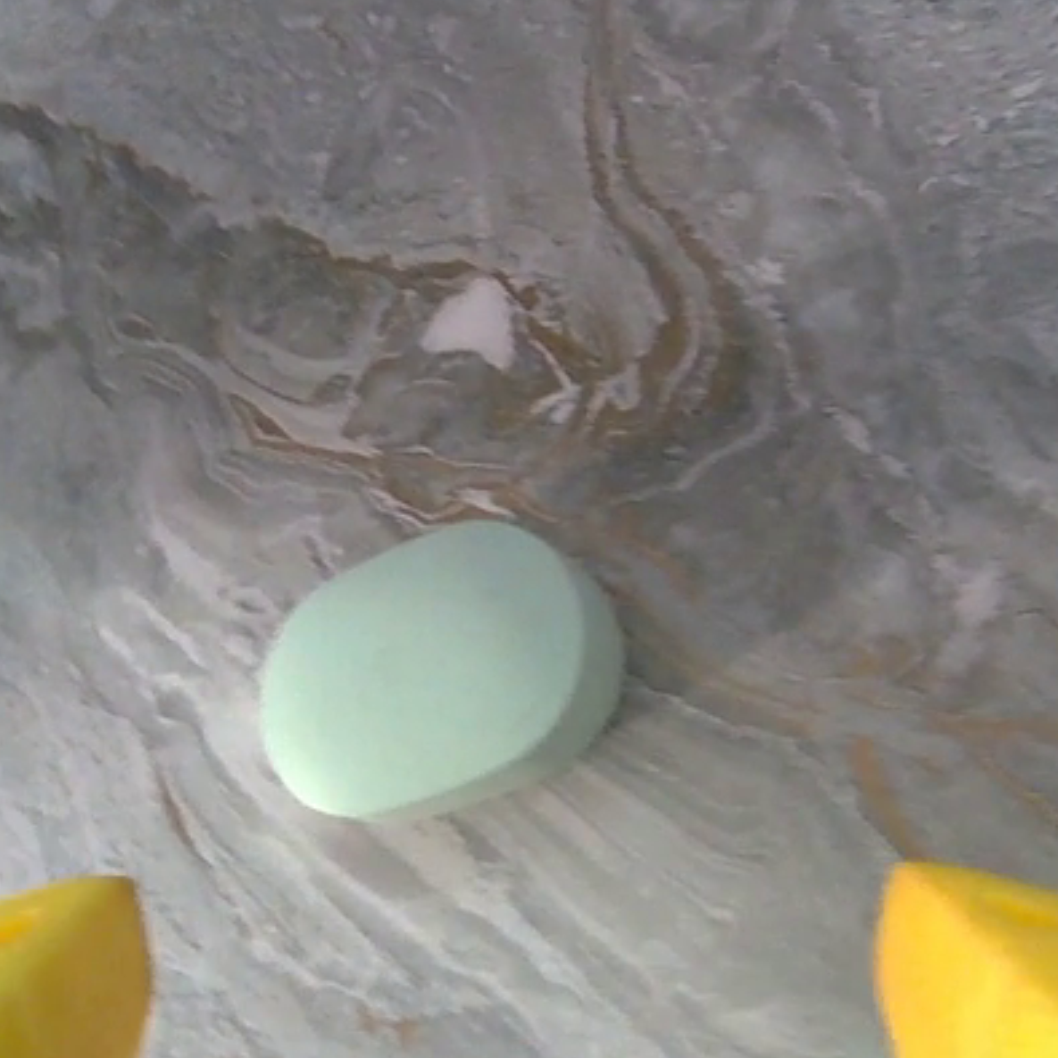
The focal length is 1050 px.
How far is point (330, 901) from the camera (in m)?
0.185
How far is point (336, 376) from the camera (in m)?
0.218
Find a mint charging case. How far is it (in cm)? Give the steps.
Position in the image: (440, 665)
Opposite edges: (264, 743), (610, 605)
Span in pixels = √((610 - 264)² + (743 - 605)²) = 373 px
Physical span ≈ 6.2 cm
Distance = focal length · physical span / span in pixels = 1050 · 6.2 / 373 = 17.5 cm
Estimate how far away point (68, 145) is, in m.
0.285
